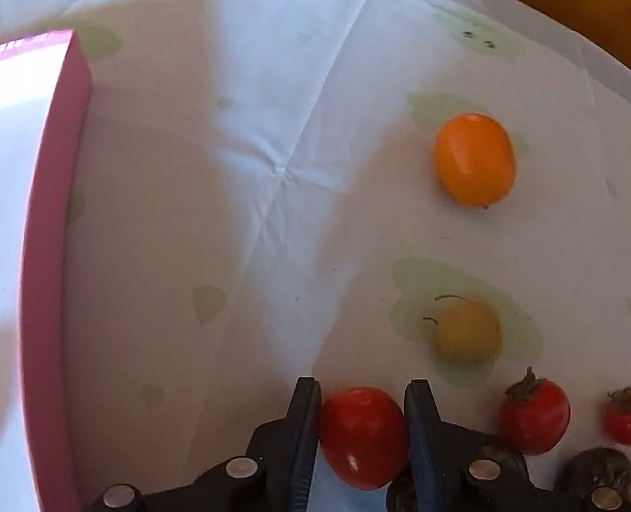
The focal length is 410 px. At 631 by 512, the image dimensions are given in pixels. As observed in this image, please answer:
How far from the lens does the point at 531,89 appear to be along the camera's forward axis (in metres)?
0.211

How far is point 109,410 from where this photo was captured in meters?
0.112

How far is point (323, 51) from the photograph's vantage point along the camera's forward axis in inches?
7.32

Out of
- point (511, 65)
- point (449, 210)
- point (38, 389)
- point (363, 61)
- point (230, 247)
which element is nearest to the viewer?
point (38, 389)

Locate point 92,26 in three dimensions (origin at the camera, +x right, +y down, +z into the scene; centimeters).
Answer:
(-12.4, -12.5, 17.1)

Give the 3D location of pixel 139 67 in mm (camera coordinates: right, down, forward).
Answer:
(-84, -89, 164)

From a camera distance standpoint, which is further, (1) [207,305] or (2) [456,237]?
(2) [456,237]

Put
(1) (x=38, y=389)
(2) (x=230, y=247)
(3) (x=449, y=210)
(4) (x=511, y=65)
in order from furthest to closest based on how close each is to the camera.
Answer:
(4) (x=511, y=65) → (3) (x=449, y=210) → (2) (x=230, y=247) → (1) (x=38, y=389)

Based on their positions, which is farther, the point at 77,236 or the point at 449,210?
the point at 449,210

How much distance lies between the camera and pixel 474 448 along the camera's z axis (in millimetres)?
82

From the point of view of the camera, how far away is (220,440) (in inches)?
4.55

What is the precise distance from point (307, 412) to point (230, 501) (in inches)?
1.51

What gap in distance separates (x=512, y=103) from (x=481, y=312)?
134 mm

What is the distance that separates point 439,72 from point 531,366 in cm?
15.6

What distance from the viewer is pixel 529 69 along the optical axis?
0.719 feet

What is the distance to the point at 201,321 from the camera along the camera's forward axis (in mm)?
129

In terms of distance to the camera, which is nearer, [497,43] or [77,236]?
[77,236]

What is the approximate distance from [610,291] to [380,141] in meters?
0.139

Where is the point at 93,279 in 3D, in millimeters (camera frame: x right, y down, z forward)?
(-78, 7, 126)

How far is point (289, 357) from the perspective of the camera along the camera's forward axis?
130 mm

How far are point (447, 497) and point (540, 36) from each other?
0.314 metres

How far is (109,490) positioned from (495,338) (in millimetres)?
135

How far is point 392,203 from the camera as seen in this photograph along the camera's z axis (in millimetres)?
159
